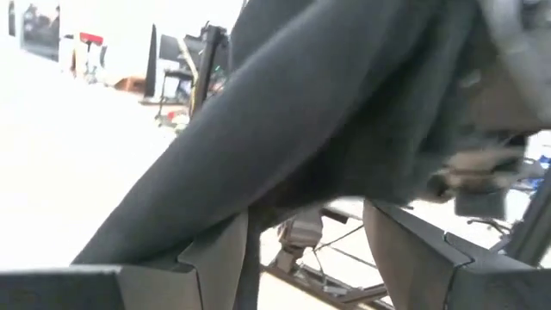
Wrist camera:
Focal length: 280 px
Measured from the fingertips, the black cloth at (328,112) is 0.05 m away.
